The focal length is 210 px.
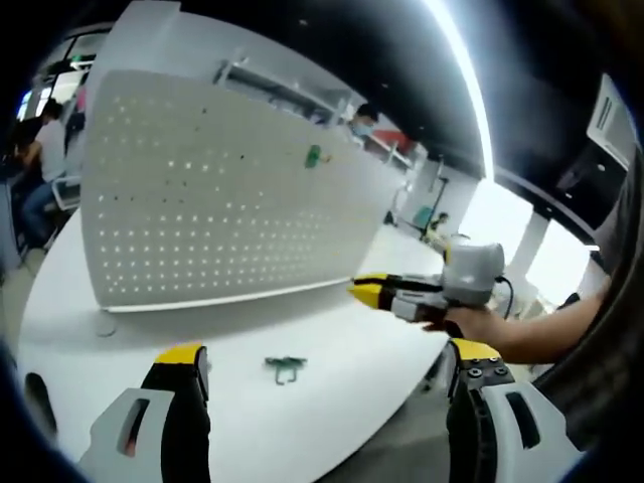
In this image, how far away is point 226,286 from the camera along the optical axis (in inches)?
15.05

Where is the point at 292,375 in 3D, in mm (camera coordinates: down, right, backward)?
(213, -54, -302)

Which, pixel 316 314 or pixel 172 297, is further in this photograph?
pixel 316 314

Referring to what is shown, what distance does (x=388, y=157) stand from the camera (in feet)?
12.009

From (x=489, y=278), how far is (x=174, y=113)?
41.9 cm

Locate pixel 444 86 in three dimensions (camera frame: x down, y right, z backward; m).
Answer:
(-2.398, 1.788, -2.154)

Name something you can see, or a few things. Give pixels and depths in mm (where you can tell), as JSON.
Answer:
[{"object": "round white table", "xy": [342, 403], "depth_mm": 280}, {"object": "white perforated mounting plate", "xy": [200, 191], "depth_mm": 264}, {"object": "person", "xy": [45, 151]}, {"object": "green hook", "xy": [314, 156], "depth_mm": 364}]

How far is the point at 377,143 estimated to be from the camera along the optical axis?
3.490m

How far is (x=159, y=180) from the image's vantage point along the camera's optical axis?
21.2cm

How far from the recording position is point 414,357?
1.430 feet

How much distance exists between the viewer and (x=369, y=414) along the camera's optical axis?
0.268m

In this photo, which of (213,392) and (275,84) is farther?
(275,84)

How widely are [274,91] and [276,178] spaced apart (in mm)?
2578

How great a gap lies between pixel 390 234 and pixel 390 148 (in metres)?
2.712

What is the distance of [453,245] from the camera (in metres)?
0.211

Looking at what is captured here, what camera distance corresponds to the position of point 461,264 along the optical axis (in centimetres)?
19.7

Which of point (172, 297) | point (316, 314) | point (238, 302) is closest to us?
point (172, 297)

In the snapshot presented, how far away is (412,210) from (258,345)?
5202mm
